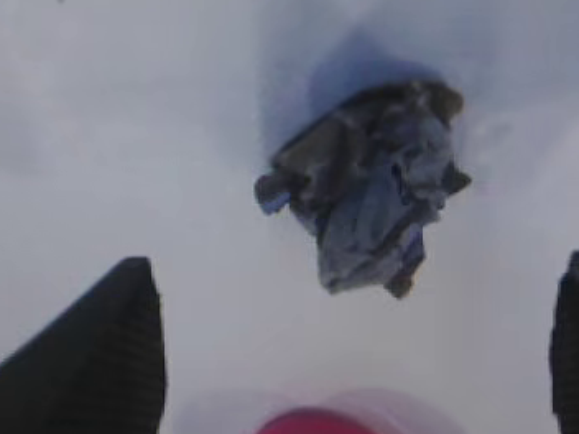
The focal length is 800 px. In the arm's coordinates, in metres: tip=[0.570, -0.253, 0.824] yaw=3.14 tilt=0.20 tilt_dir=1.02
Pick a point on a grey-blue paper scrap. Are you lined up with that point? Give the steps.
Grey-blue paper scrap: at (369, 173)
Where the gripper would land: (355, 248)
Gap right in the image: about 0.001 m
Gap up in the image: about 0.009 m
Image right, in the arm's axes = (cos(yaw), sin(yaw)) = (cos(3.14), sin(3.14)) = (-1.000, 0.002)
Image up, in the arm's axes = (-sin(yaw), cos(yaw)) = (-0.002, -1.000)
Move = gap right * image right + gap up * image up = 0.001 * (-1.000, 0.002) + 0.009 * (-0.002, -1.000) = (-0.001, -0.009) m
New position = tip + move = (0.570, -0.253) + (-0.001, -0.009) = (0.569, -0.262) m
Length of the move = sqrt((-0.001)^2 + (-0.009)^2) = 0.009 m
Lined up (within 0.02 m)? 0.009 < 0.02, so yes
